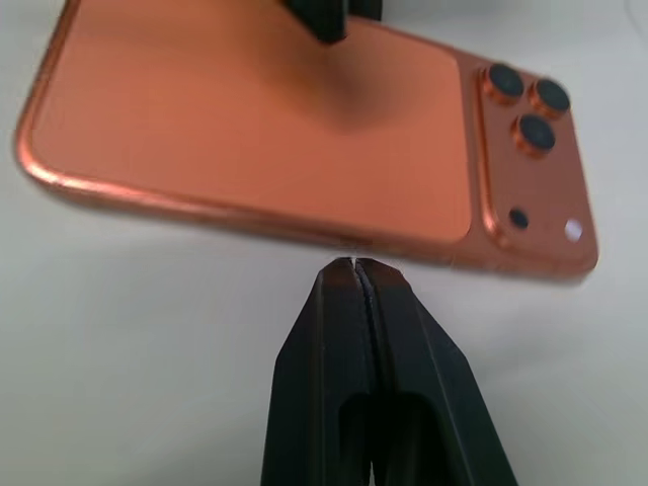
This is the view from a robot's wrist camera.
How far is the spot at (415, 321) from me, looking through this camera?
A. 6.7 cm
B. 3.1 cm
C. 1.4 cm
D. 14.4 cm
A
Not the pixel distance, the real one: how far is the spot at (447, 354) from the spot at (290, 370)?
2.5 cm
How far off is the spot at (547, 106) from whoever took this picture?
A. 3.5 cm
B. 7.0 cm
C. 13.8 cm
C
